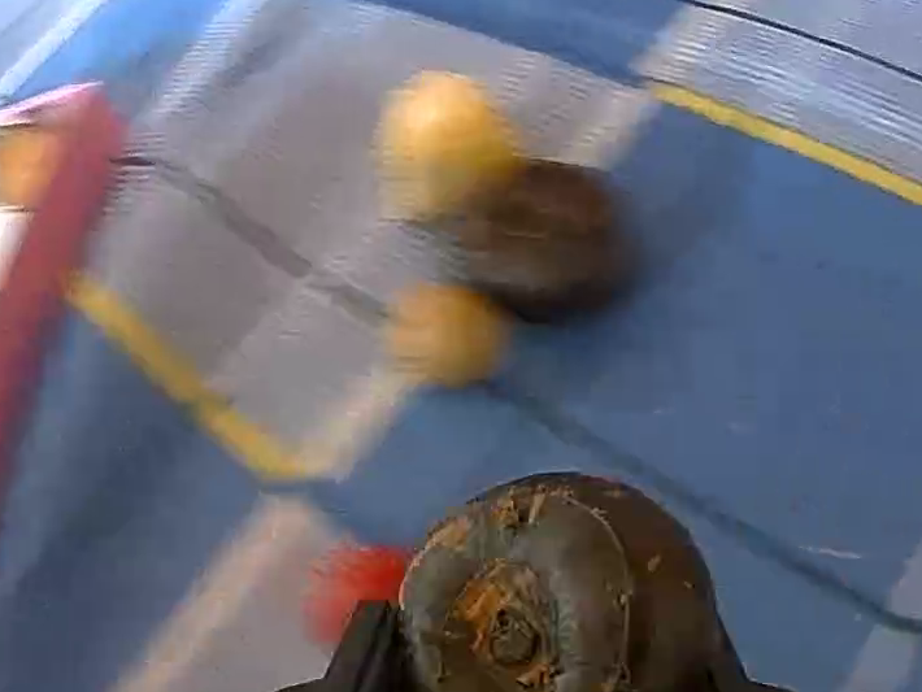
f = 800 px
will need to grip the small yellow-green fruit seen at <444, 334>, how wide is it
Answer in centimeters. Round it.
=> 3
need distance the dark round fruit seen at <560, 603> to the small yellow-green fruit seen at <444, 334>
Answer in centimeters. Round it.
=> 10
farther from camera: the dark round fruit seen at <560, 603> or the small yellow-green fruit seen at <444, 334>?
=> small yellow-green fruit
